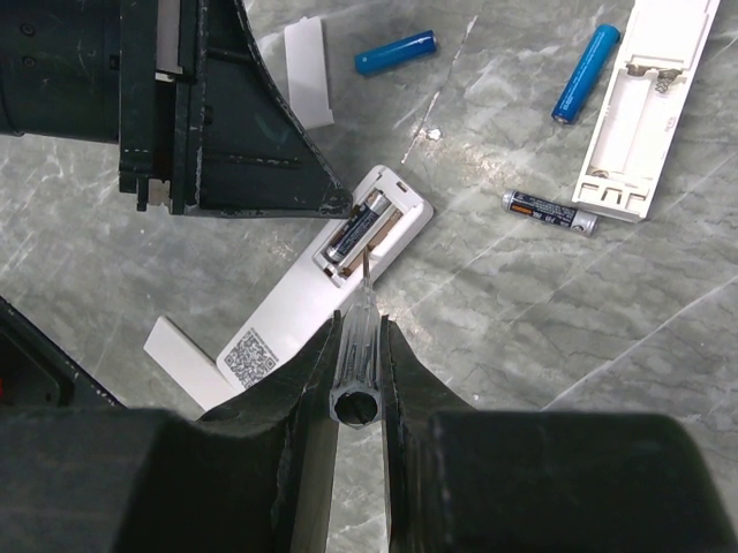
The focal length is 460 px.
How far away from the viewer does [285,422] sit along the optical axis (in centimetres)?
6.9

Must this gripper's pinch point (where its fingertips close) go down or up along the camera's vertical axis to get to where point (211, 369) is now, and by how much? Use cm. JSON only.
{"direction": "down", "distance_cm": 4.2}

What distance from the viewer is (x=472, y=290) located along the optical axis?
0.229 m

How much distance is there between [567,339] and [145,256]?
0.883ft

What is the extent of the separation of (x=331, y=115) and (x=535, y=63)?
109 millimetres

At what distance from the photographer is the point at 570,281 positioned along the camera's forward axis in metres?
0.212

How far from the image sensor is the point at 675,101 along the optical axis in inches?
7.04

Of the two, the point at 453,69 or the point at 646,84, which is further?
the point at 453,69

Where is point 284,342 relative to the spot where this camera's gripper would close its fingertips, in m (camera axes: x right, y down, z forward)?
(-0.045, 0.019, 0.096)

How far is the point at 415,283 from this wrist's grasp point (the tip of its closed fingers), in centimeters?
9.5

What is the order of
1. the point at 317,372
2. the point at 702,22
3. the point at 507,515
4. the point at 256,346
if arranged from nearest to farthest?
the point at 507,515, the point at 317,372, the point at 702,22, the point at 256,346

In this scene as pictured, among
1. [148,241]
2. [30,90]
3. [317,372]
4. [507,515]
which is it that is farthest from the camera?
[148,241]

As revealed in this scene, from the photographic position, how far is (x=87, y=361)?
1.088ft

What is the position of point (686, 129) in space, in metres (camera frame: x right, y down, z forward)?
(0.134, -0.063, 0.194)

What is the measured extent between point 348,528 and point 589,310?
0.584ft

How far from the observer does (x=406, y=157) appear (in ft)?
0.787

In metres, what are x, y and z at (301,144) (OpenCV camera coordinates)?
(-0.033, -0.057, 0.200)

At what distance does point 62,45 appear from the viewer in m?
0.145

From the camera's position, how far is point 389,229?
0.222 meters

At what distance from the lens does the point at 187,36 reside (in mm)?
151

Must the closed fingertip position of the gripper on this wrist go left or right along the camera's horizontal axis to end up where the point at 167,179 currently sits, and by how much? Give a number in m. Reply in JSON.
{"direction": "left", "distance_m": 0.072}

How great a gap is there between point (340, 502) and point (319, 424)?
0.647 ft

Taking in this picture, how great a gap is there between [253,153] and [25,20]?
3.19 inches

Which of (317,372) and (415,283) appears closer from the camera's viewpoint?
(317,372)

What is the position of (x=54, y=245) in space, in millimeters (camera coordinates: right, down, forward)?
(-246, -21, 342)

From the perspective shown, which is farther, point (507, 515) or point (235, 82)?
point (235, 82)

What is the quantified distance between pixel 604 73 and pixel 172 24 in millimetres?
181
